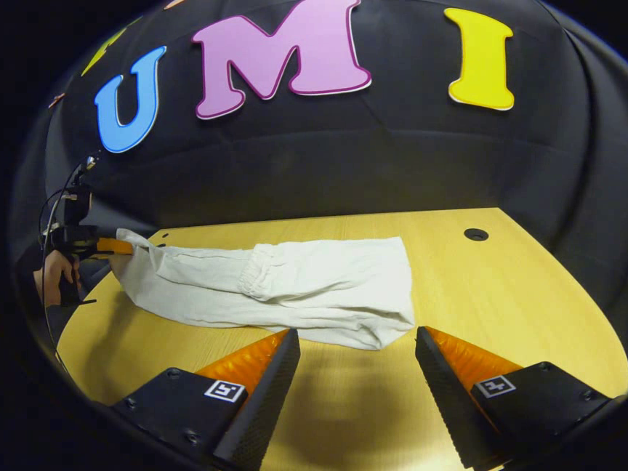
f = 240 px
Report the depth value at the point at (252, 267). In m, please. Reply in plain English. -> In this image, the depth of the point at (252, 267) is roughly 0.390 meters.
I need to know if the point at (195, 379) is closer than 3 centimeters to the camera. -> No.
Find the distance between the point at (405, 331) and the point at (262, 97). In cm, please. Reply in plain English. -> The segment joining the point at (405, 331) and the point at (262, 97) has a length of 51.2 centimeters.
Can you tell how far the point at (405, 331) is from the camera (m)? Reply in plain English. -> From where the picture was taken, the point at (405, 331) is about 0.250 meters away.
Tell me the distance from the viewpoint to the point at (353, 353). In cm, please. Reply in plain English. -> The camera is separated from the point at (353, 353) by 24.5 centimeters.
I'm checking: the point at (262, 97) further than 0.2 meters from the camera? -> Yes.
